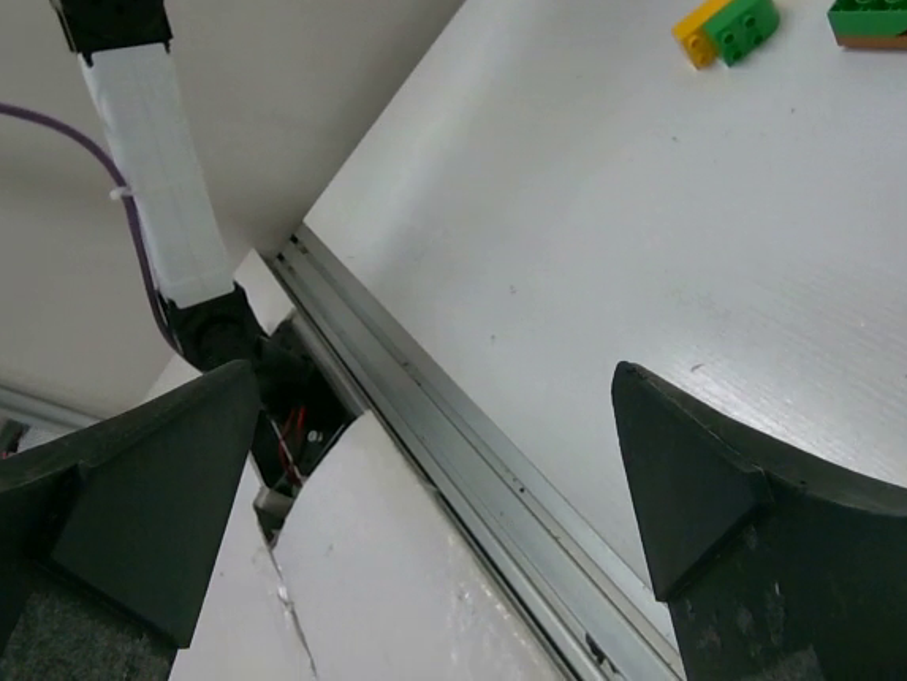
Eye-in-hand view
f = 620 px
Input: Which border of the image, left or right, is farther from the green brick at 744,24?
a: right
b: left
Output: b
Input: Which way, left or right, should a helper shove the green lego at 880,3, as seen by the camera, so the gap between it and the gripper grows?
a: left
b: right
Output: b
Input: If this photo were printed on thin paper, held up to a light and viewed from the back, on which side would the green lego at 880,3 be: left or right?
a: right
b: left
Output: b
